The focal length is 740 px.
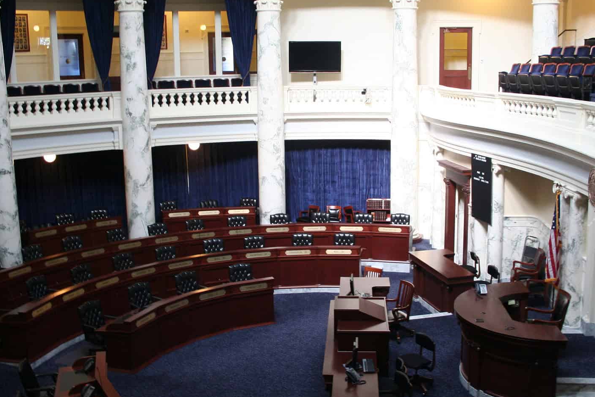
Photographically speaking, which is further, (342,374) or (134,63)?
(134,63)

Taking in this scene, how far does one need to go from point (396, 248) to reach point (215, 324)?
4.91 metres

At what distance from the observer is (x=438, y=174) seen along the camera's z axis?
16.7 meters

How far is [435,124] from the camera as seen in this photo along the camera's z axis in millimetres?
16038

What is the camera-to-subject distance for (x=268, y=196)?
1714 cm

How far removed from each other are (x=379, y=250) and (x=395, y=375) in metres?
6.90

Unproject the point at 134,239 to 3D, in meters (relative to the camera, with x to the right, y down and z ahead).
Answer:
(-3.20, 0.81, 14.65)

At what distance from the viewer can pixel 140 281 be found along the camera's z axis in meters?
12.8

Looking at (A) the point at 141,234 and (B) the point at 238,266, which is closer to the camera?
(B) the point at 238,266

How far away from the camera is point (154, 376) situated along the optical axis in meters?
10.6

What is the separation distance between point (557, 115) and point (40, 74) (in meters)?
12.0

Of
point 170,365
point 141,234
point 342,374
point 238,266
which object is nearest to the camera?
point 342,374

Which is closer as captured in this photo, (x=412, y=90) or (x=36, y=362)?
(x=36, y=362)

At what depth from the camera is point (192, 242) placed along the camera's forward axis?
49.1 feet

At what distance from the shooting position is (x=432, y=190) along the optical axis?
17.1 metres

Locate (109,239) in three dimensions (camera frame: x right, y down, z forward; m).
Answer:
(-3.95, 0.86, 15.61)

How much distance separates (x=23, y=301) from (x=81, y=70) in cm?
714

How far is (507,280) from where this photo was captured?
13864 mm

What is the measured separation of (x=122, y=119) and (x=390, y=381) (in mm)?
9405

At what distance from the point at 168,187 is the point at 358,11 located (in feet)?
21.0

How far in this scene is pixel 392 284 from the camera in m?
14.8

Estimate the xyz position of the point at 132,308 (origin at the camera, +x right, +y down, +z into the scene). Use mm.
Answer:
(-2779, 1865, 12548)

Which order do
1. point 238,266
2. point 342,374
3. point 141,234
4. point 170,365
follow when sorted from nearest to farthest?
1. point 342,374
2. point 170,365
3. point 238,266
4. point 141,234
